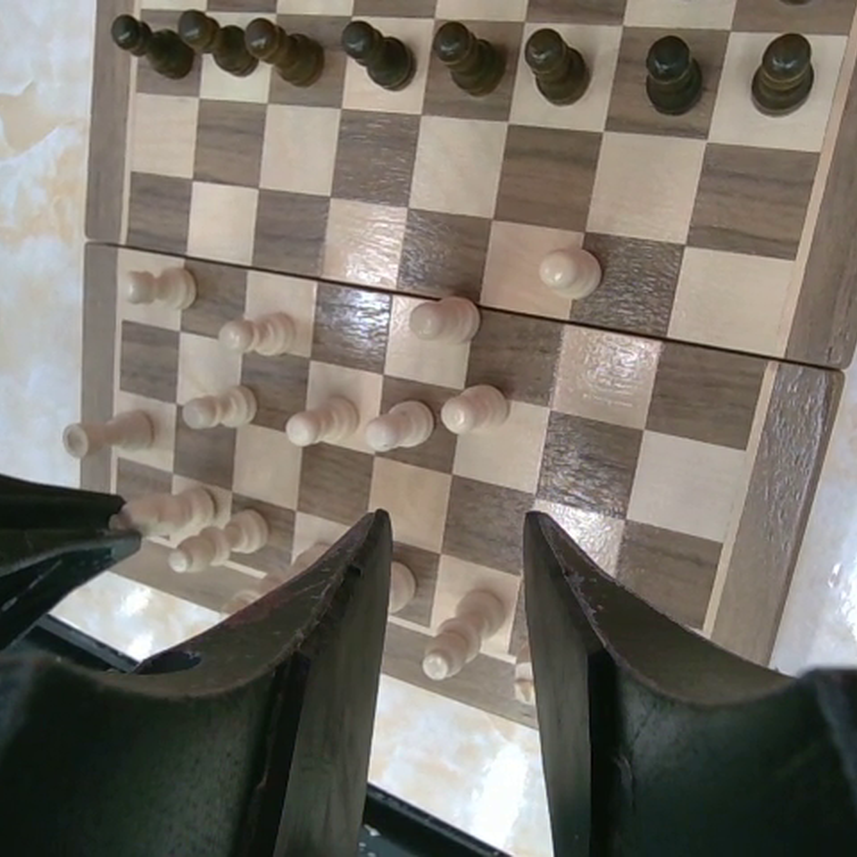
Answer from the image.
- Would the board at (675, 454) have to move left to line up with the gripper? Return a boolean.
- True
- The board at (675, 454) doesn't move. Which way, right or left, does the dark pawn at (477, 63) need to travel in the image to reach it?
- Right
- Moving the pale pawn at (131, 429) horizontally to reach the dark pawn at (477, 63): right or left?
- Right
